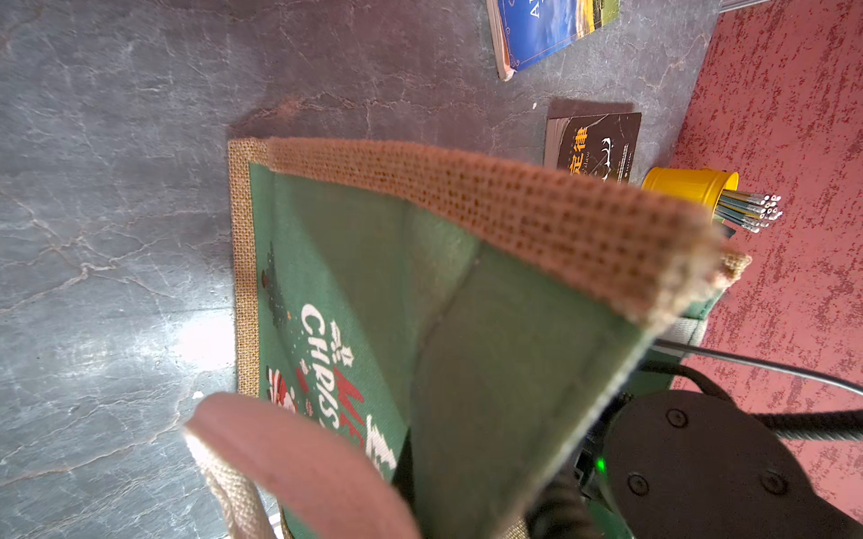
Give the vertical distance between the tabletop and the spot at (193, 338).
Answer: It's 0.0 cm up.
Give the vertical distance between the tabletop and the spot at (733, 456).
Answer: It's 25.0 cm up.
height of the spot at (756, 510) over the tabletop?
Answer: It's 25.9 cm up.
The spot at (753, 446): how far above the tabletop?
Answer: It's 25.3 cm up.
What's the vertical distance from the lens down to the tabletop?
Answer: It's 25.3 cm up.
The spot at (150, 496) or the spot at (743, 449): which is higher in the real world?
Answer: The spot at (743, 449) is higher.
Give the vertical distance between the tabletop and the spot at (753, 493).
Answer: Its height is 25.7 cm.
